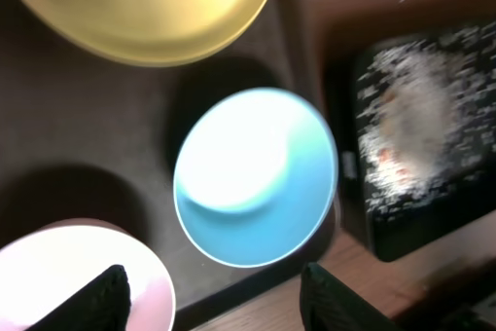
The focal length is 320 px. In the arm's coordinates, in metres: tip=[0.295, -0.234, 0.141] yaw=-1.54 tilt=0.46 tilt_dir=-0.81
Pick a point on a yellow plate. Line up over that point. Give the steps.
Yellow plate: pixel (146, 29)
Where the gripper would land: (139, 186)
Offset right in the picture ≈ 0.005 m
Offset up in the picture ≈ 0.109 m
Picture right, in the arm's axes = (cos(yaw), sin(yaw)) = (cos(-1.54), sin(-1.54)) = (0.031, -1.000)
Picture up, in the arm's axes = (-sin(yaw), cos(yaw)) = (1.000, 0.031)
Move = offset right × picture right + offset up × picture up = 0.005 × (0.031, -1.000) + 0.109 × (1.000, 0.031) = (0.109, -0.002) m
Target = tip + move = (0.295, -0.234) + (0.109, -0.002) = (0.404, -0.236) m
Length of the move = √(0.109² + (-0.002)²) = 0.109 m
Already lined up (within 0.02 m)? 0.109 ≥ 0.02, so no
